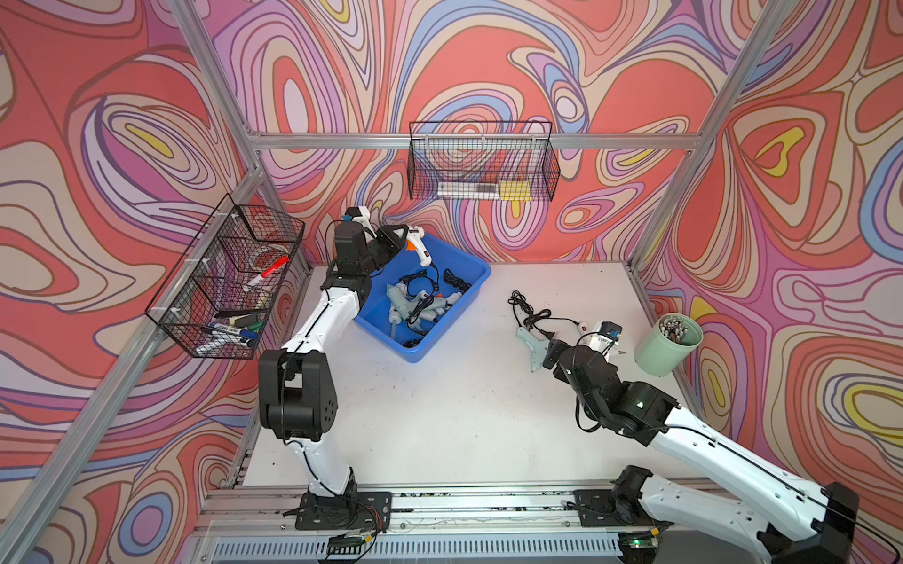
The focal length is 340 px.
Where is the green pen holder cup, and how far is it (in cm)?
(671, 339), 84.7 cm
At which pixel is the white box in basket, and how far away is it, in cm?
(476, 190), 84.8 cm
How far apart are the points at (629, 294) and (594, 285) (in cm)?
11.5
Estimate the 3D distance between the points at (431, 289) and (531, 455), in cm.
58.4
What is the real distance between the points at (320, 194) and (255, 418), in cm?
66.5
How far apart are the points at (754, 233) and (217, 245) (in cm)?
119.2
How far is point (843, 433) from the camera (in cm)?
59.2
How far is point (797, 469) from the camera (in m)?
0.677
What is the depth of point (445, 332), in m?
1.040
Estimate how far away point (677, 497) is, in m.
0.585
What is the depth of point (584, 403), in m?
0.579
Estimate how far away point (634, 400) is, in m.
0.528
